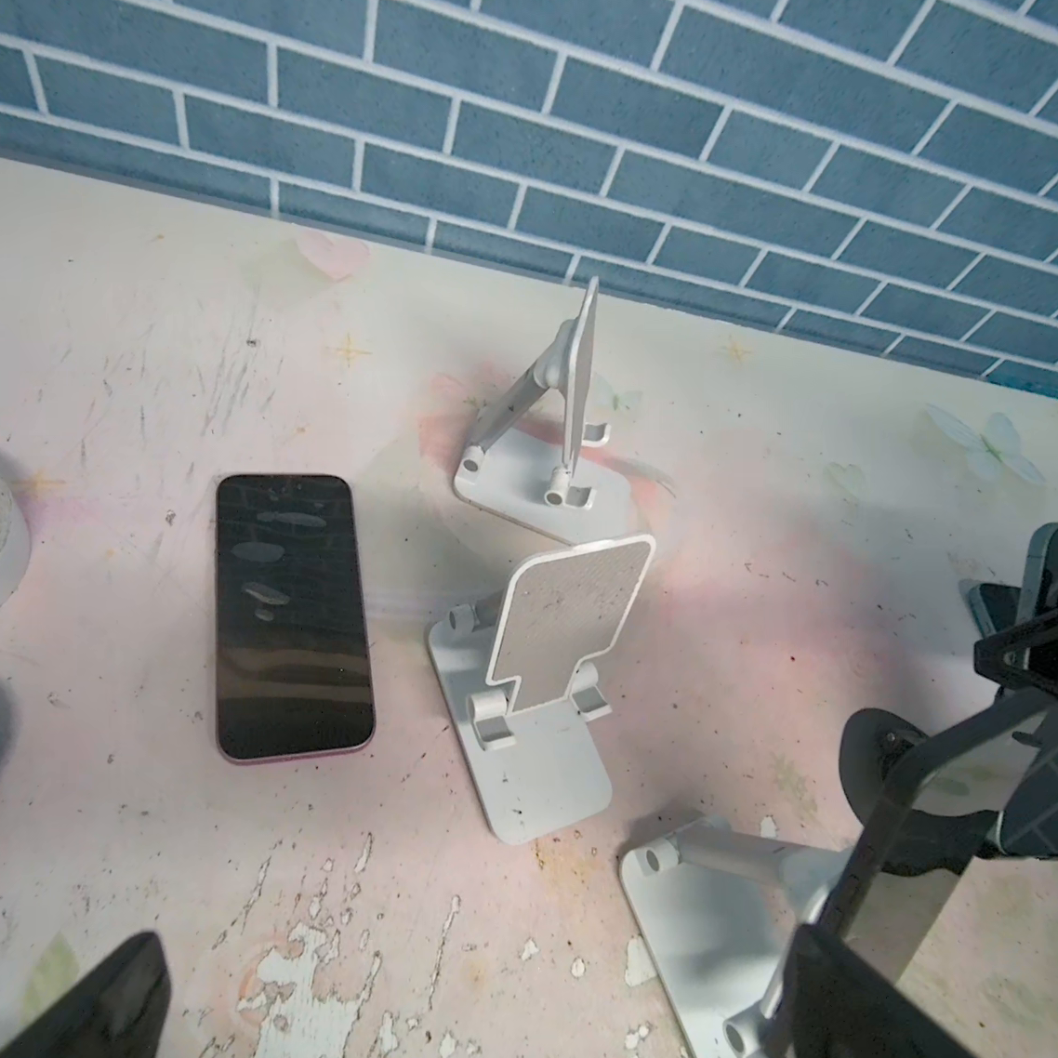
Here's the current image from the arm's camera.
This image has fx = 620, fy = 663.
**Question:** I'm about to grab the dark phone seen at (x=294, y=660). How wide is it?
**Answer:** My estimate is 70 millimetres.

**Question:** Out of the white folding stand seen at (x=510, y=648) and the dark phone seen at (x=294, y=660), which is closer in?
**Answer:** It's the white folding stand.

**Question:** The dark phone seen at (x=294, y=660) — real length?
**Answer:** Probably 145 millimetres.

